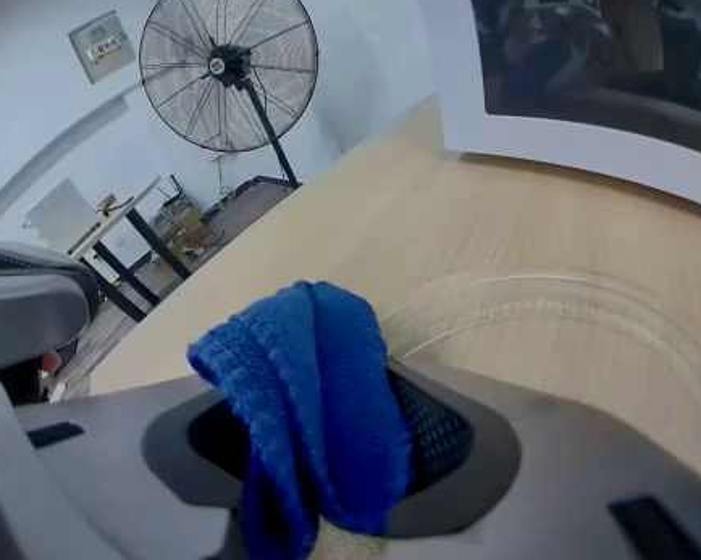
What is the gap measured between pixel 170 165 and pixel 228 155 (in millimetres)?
553

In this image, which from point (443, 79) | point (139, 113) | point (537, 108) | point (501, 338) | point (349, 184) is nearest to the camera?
point (501, 338)

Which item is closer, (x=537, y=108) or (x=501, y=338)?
(x=501, y=338)

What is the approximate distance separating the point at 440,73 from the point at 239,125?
1.113 meters

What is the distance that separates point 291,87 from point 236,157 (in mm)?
1481

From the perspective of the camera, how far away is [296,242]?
223mm

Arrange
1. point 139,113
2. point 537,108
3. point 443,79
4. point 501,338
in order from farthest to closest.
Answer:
point 139,113
point 443,79
point 537,108
point 501,338

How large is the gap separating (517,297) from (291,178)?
1.260 metres

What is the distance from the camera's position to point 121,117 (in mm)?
1304

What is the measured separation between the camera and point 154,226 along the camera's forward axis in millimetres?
1636

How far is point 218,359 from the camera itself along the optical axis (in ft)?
0.236

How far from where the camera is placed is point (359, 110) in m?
1.058

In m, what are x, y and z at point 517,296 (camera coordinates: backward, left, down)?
(-0.128, -0.095, 0.012)

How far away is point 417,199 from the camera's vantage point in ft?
0.695

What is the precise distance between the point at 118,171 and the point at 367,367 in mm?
2635

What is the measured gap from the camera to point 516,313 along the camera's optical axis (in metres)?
0.123

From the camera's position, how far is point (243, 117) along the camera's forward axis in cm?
91.6

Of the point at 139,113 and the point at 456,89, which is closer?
the point at 456,89

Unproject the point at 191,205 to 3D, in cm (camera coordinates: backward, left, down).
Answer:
(-183.2, 139.9, -62.2)

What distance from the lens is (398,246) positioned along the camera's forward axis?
0.598ft

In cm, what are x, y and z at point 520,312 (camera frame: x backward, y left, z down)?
(-12.2, -9.3, 2.0)

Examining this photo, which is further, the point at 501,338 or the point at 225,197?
the point at 225,197

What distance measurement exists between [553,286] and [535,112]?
139mm
